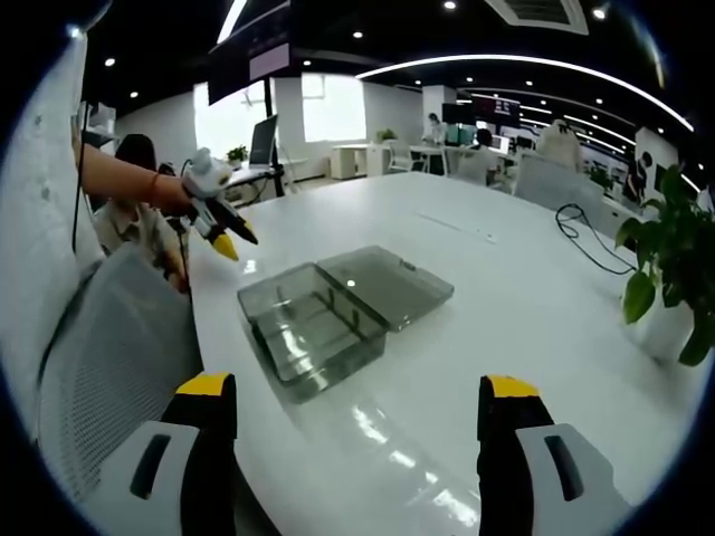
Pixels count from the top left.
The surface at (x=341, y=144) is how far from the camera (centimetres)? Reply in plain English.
Looking through the camera, the surface at (x=341, y=144) is about 495.8 cm away.
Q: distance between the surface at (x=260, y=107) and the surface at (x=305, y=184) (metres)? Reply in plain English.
The estimated distance from the surface at (x=305, y=184) to the surface at (x=260, y=107) is 1.998 m.
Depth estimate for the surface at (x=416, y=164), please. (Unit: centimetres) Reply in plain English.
The distance from the camera to the surface at (x=416, y=164) is 333.0 cm.
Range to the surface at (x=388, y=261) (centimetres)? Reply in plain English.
The camera sees the surface at (x=388, y=261) at a depth of 36.0 cm.
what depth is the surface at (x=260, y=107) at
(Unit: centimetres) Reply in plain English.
Seen from the camera, the surface at (x=260, y=107) lies at a depth of 363.5 cm.
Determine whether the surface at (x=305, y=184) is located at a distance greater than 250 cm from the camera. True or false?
true
